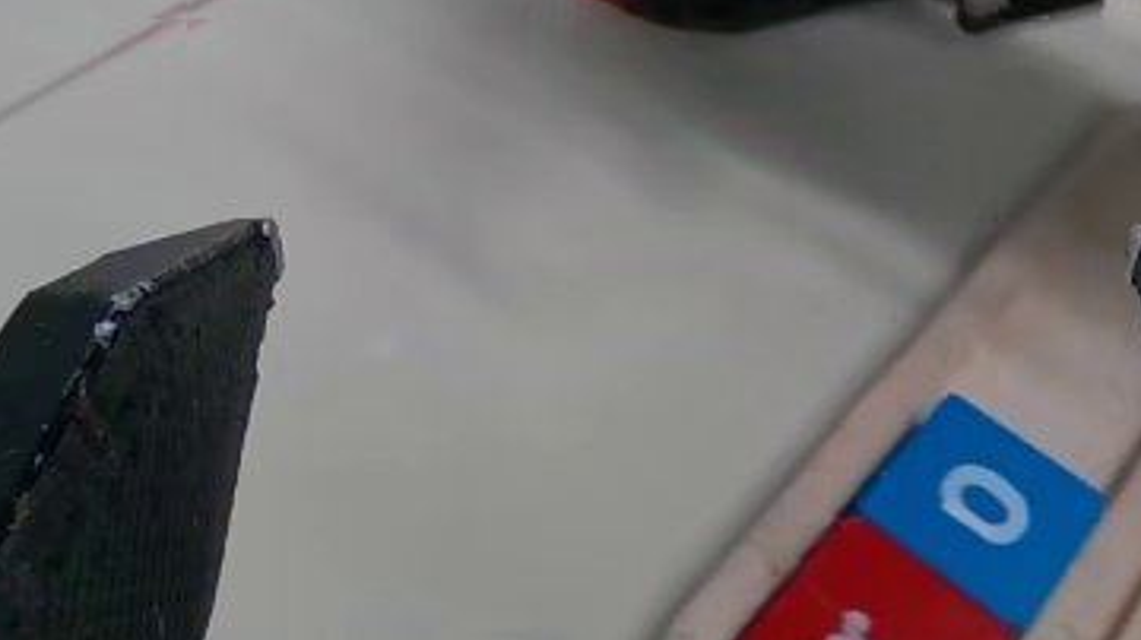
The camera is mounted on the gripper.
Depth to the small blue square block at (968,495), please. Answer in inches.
7.9 in.
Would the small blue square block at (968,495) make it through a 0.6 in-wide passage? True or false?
false
